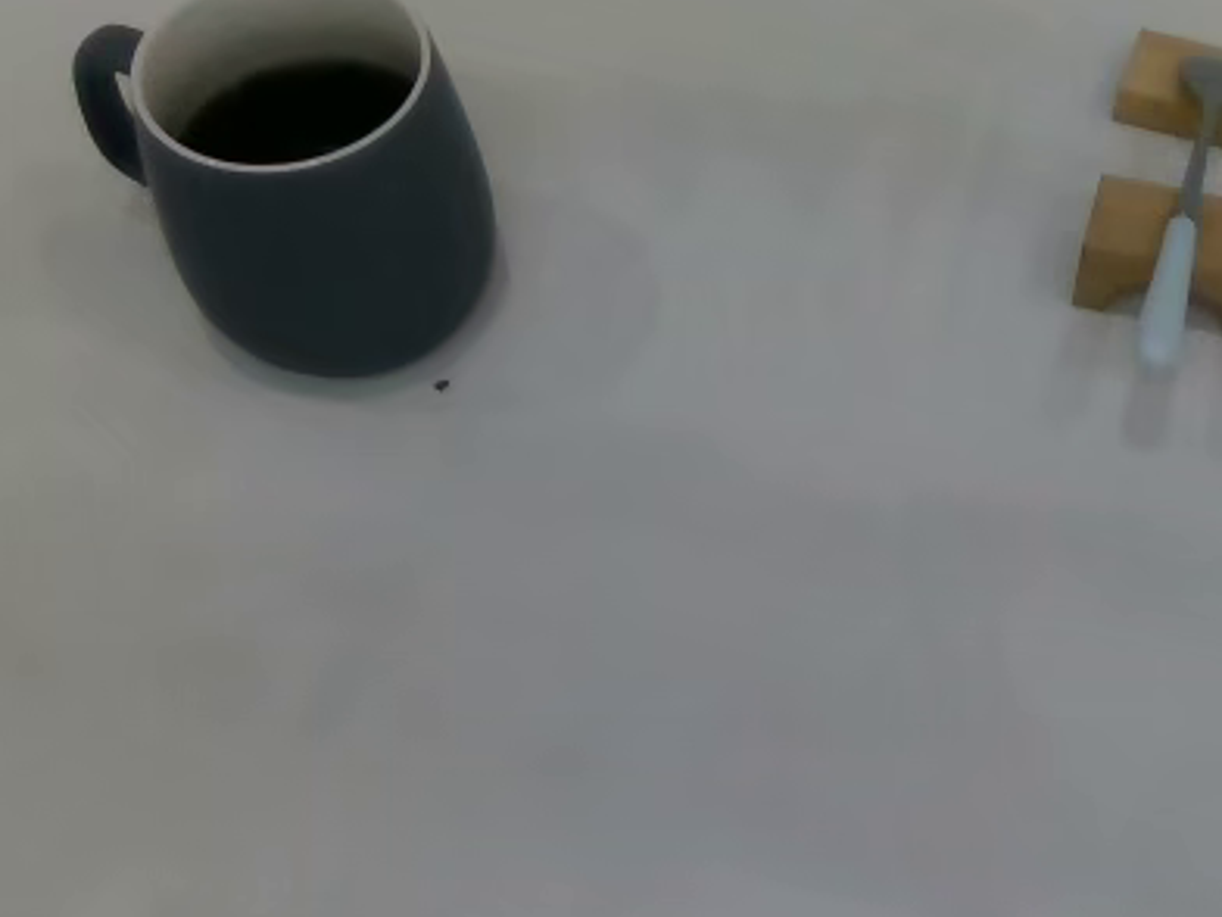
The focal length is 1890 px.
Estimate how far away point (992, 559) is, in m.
0.538
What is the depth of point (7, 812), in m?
0.493
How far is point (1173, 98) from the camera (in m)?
0.604
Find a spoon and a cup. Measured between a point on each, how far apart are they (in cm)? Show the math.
Spoon: pixel (1176, 251), depth ≈ 54.9 cm
Cup: pixel (328, 229), depth ≈ 51.0 cm
Gap across the image ≈ 23.4 cm
Depth gap = 54.9 - 51.0 = 3.9 cm
Distance = √(gap across the image² + depth gap²) = √(23.4² + 3.9²) = 23.7 cm
